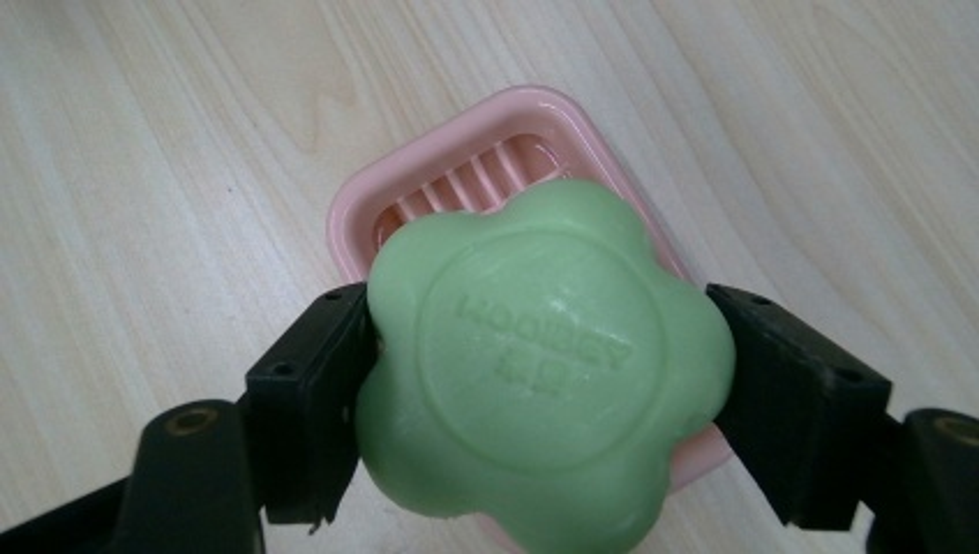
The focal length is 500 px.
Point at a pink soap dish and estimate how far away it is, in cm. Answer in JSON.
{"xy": [520, 141], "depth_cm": 15.5}
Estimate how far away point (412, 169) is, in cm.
14.7
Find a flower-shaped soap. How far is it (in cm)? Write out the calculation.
Position in the image: (555, 368)
Opposite edges: (383, 349), (728, 382)
Span in the image = sqrt((728 - 383)^2 + (382 - 349)^2) = 347 px
True span: about 5.3 cm
Distance from the camera = focal length * true span / span in the image = 500 * 5.3 / 347 = 7.6 cm
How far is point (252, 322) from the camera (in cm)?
17.6
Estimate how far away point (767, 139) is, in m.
0.174
